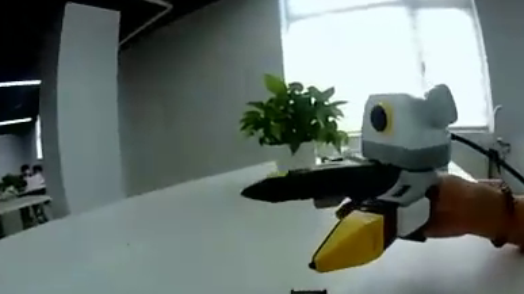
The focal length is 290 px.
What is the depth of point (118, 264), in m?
0.316
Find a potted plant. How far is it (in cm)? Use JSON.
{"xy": [298, 115], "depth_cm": 84.8}
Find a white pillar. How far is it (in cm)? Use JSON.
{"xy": [79, 61], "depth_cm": 170.9}
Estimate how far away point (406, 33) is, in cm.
188.0
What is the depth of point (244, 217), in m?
0.513
